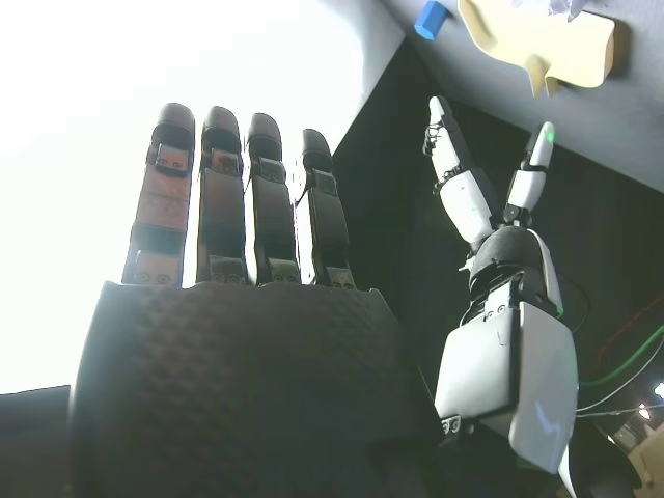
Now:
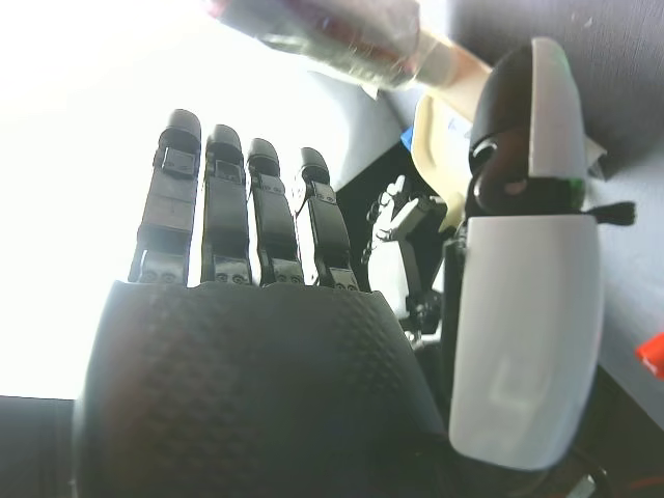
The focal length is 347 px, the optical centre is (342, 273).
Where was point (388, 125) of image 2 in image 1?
[391, 27]
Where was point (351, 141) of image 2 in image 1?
[364, 52]
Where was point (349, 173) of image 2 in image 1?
[369, 85]
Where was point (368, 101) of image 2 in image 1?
[371, 7]
